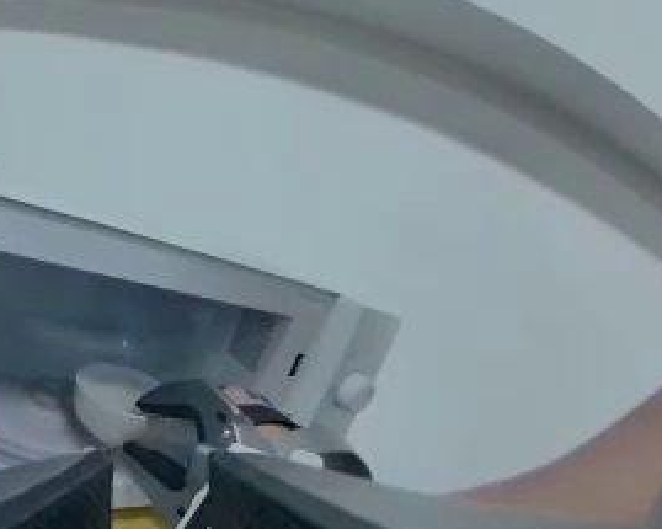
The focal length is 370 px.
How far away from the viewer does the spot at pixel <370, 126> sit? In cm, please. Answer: 72.1
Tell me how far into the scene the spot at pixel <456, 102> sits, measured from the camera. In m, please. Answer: 0.744
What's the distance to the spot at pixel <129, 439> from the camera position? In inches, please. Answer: 10.4
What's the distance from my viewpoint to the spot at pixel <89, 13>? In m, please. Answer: 0.623
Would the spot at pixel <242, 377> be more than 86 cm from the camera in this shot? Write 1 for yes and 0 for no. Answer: 0
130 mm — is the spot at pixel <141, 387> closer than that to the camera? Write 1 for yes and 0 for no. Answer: 0
